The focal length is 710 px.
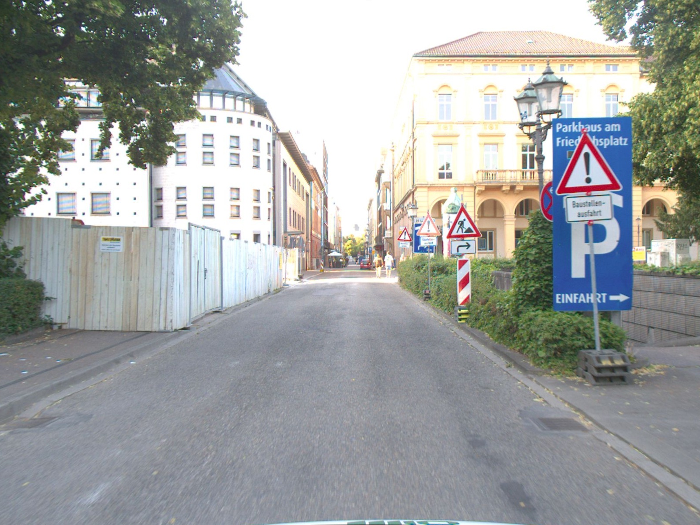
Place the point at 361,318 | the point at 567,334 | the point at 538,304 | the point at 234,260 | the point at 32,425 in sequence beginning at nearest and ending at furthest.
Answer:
1. the point at 32,425
2. the point at 567,334
3. the point at 538,304
4. the point at 361,318
5. the point at 234,260

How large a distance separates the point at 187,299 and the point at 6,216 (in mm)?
3942

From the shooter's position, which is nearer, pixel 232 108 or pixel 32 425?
pixel 32 425

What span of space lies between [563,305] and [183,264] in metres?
8.47

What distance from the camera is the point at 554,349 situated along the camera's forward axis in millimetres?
9406

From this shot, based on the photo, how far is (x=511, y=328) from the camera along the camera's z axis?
12.0 meters

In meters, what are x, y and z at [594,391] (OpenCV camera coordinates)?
(2.76, 1.39, 7.90)

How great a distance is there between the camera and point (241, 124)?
171ft

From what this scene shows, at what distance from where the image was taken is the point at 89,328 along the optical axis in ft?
46.8

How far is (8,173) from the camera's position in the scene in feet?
44.7

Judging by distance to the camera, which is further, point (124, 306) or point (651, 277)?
point (651, 277)

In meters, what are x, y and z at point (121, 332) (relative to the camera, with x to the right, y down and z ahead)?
(-4.41, 1.29, 13.75)

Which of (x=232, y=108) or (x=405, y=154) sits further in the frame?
(x=405, y=154)

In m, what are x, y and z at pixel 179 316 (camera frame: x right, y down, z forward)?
(-3.52, 1.05, 14.68)

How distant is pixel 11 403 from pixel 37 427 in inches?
25.9

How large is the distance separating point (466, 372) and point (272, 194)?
4160 cm

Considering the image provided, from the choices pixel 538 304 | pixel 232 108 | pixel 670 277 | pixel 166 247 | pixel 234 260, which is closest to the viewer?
pixel 538 304

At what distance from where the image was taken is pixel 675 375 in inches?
334

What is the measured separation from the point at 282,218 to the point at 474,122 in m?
17.9

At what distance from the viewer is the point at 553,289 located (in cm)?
1076

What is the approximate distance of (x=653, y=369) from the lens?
9.02 m

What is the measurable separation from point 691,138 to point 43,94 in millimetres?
17354

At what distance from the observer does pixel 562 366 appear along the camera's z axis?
9.22 meters
